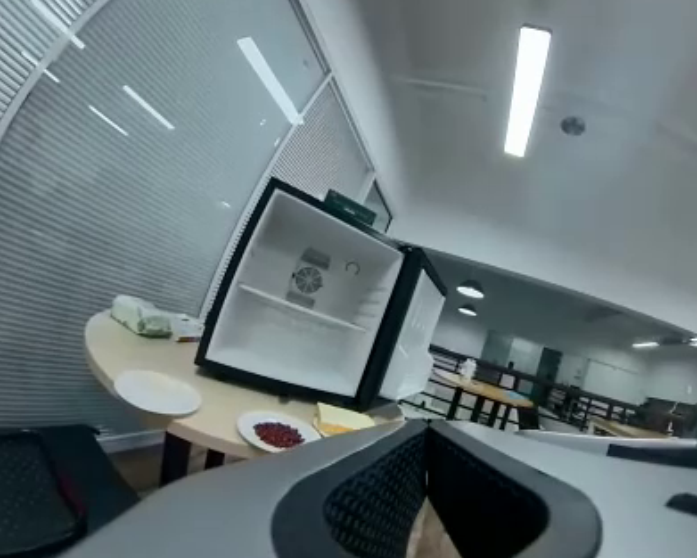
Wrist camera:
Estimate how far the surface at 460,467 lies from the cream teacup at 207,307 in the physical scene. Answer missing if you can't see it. missing
